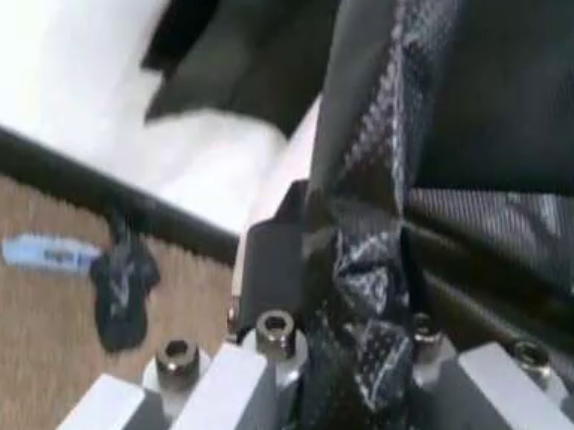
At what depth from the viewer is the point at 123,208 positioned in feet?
1.769

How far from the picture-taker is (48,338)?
1.523 ft

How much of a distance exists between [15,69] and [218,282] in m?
0.324

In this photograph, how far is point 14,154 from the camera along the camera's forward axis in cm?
45.9

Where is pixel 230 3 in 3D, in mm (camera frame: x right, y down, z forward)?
(-36, -101, 307)

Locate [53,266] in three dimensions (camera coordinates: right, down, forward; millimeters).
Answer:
(-238, 39, 487)

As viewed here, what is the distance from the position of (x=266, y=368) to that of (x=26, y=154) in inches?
18.08

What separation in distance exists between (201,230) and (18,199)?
205 millimetres

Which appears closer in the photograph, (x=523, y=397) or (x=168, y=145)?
(x=523, y=397)

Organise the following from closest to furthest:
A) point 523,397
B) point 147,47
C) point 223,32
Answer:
point 523,397
point 223,32
point 147,47

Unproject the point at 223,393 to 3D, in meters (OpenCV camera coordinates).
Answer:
(-0.010, 0.021, 0.076)

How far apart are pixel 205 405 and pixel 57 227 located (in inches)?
19.09

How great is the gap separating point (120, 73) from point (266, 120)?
137mm

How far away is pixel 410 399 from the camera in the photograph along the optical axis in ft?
0.293

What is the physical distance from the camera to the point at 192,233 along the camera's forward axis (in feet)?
1.969

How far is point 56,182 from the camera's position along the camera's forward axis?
0.493m

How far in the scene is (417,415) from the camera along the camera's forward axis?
0.300ft

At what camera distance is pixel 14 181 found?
0.480m

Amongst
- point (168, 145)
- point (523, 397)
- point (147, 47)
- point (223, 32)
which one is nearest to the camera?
point (523, 397)

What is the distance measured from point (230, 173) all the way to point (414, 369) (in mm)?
451

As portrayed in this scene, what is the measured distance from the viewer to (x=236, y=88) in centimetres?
38.5

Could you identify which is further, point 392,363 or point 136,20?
point 136,20

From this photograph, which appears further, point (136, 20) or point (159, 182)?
point (159, 182)
